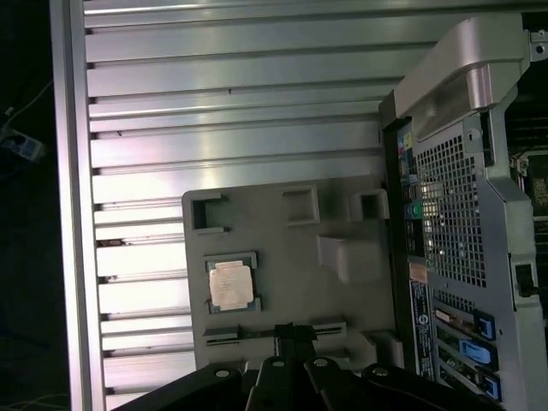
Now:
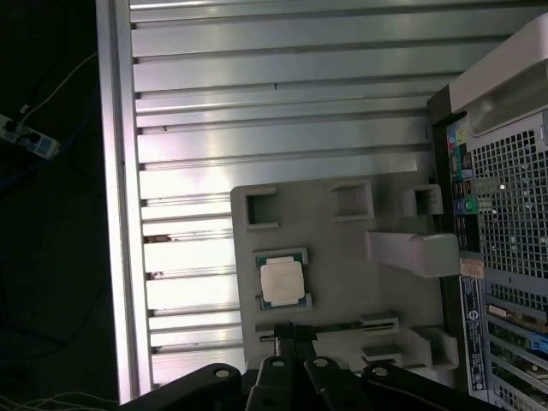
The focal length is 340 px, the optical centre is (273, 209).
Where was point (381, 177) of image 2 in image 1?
[332, 182]
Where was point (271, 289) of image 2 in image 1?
[219, 293]
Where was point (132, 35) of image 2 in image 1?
[86, 40]
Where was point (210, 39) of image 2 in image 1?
[164, 45]
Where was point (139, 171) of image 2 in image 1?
[92, 176]
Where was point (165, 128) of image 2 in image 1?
[119, 133]
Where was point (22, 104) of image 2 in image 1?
[7, 106]
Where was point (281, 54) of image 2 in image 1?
[234, 59]
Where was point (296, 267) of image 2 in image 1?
[245, 271]
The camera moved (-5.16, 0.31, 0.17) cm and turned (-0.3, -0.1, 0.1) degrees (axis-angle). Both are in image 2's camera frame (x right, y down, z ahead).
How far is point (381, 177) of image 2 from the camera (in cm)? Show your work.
Match in image 1: (332, 182)
Lens distortion: small
Corrected for the turn = (332, 182) rotated by (0.3, 0.1, -0.1) degrees = (333, 180)
Shift in x = 333 - 381 = -48 px
Pixels from centre = 333 - 273 = 60 px
Depth = (focal length * move right - pixels from centre * move ahead) / shift = (340 * (-5.16) - 60 * 0.17) / (-48) = (-1754.4 - 10.2) / (-48) = -1764.6 / (-48) = 36.8 cm
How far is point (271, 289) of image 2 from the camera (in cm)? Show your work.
Match in image 1: (219, 293)
Lens distortion: small
Corrected for the turn = (219, 293) rotated by (0.3, 0.1, -0.1) degrees = (220, 291)
Shift in x = 220 - 271 = -51 px
Pixels from centre = 220 - 273 = -53 px
Depth = (focal length * move right - pixels from centre * move ahead) / shift = (340 * (-5.16) - (-53) * 0.17) / (-51) = (-1754.4 - (-9.01)) / (-51) = -1745.39 / (-51) = 34.2 cm
